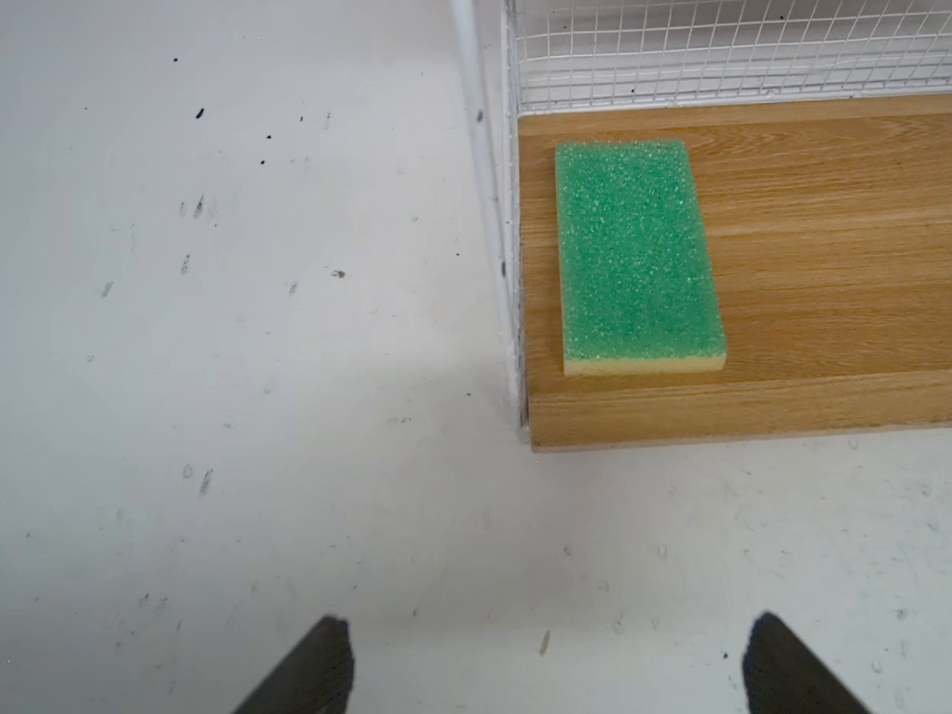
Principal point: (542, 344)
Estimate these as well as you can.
the fingertips are the origin. camera axes are x forward, y right, z down. where is the green sponge, in cm?
(12.9, 4.3, -5.9)
